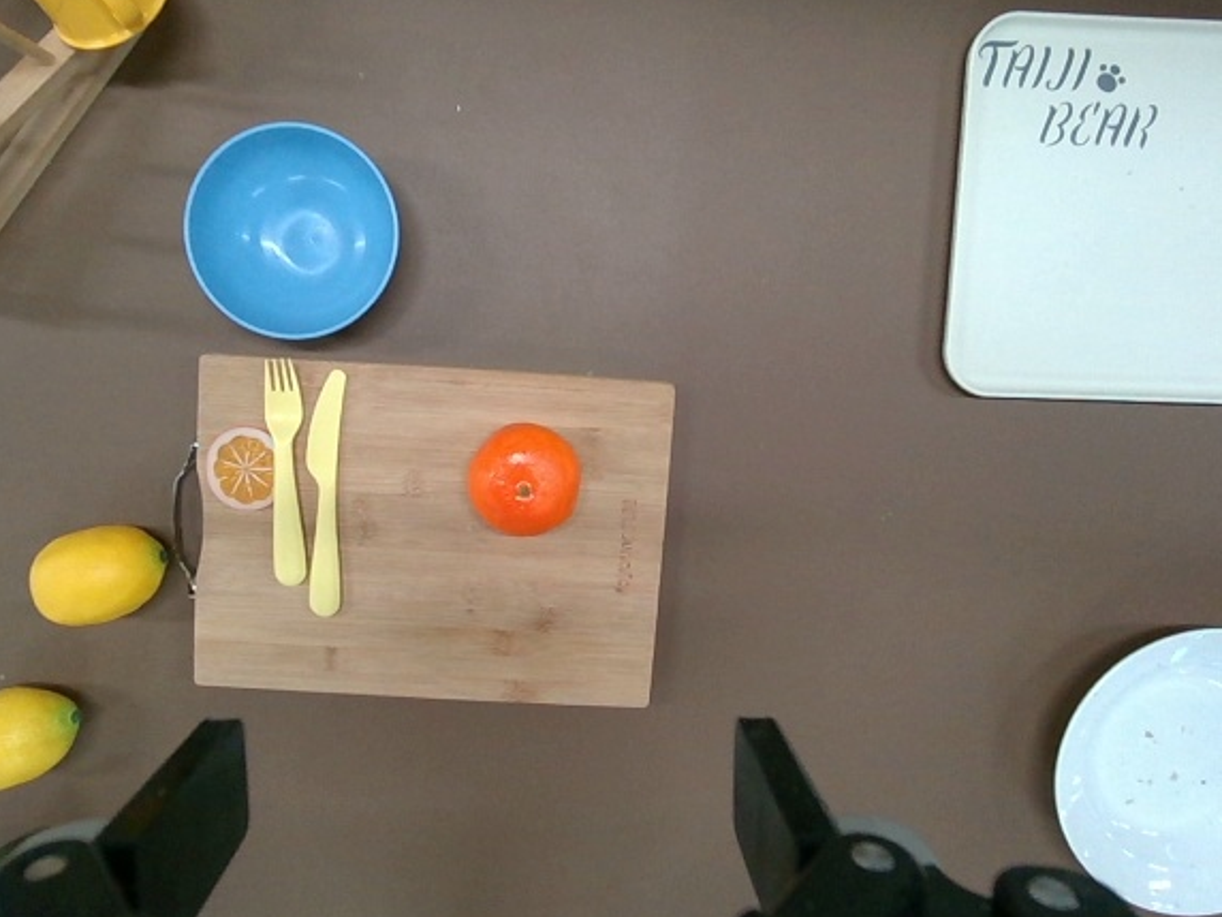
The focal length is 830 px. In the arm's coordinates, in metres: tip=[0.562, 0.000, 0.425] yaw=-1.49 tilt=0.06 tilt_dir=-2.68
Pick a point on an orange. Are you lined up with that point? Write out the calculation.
Orange: at (526, 469)
Where the gripper would land: (517, 440)
Offset right in the picture ~ 0.005 m
Offset up in the picture ~ -0.017 m
Picture right, in the arm's axes = (cos(yaw), sin(yaw)) = (cos(-1.49), sin(-1.49)) = (0.081, -0.997)
Picture up, in the arm's axes = (-sin(yaw), cos(yaw)) = (0.997, 0.081)
Move = offset right * picture right + offset up * picture up = 0.005 * (0.081, -0.997) + (-0.017) * (0.997, 0.081) = (-0.017, -0.006) m
Target = tip + move = (0.562, 0.000) + (-0.017, -0.006) = (0.545, -0.006) m
Length of the move = sqrt((-0.017)**2 + (-0.006)**2) = 0.018 m
Lined up (within 0.02 m)? 0.018 < 0.02, so yes
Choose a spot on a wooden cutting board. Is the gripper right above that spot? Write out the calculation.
Wooden cutting board: at (460, 612)
Where the gripper would land: (517, 440)
Offset right in the picture ~ -0.045 m
Offset up in the picture ~ -0.131 m
Picture right, in the arm's axes = (cos(yaw), sin(yaw)) = (cos(-1.49), sin(-1.49)) = (0.081, -0.997)
Picture up, in the arm's axes = (-sin(yaw), cos(yaw)) = (0.997, 0.081)
Move = offset right * picture right + offset up * picture up = -0.045 * (0.081, -0.997) + (-0.131) * (0.997, 0.081) = (-0.134, 0.034) m
Target = tip + move = (0.562, 0.000) + (-0.134, 0.034) = (0.428, 0.034) m
Length of the move = sqrt((-0.134)**2 + 0.034**2) = 0.138 m
Lined up (within 0.02 m)? 0.138 >= 0.02, so no
